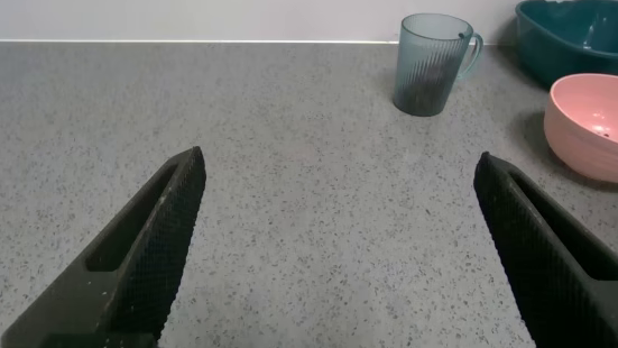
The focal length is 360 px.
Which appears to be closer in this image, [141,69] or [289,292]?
[289,292]

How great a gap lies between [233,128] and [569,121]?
36.6cm

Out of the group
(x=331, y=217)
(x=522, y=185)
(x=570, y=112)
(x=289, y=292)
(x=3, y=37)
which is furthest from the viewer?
(x=3, y=37)

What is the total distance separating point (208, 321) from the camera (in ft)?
0.89

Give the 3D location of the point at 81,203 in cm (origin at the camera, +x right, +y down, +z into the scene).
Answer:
(-22.9, 3.0, 36.0)

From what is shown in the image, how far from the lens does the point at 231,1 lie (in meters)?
0.61

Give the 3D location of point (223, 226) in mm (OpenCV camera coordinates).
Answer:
(-80, 49, 341)

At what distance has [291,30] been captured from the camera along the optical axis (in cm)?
63.7

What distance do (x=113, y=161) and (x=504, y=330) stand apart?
16.41 inches

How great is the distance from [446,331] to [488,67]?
1.542 feet

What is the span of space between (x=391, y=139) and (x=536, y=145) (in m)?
0.18

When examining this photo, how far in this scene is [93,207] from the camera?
1.174 ft

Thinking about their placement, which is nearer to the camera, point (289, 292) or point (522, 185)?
point (522, 185)

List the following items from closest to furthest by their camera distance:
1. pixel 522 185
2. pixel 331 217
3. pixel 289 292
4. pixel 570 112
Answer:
pixel 522 185 < pixel 289 292 < pixel 331 217 < pixel 570 112

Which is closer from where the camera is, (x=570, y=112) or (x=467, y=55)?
(x=570, y=112)

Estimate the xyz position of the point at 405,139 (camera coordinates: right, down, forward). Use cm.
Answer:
(11.8, -4.2, 44.5)

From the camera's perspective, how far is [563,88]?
0.41 meters

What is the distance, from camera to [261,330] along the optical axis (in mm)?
269

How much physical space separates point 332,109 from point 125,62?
36.0 centimetres

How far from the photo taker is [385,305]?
11.23 inches

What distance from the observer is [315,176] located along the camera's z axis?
395 mm

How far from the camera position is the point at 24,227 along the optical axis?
337mm

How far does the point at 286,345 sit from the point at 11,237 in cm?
27.4
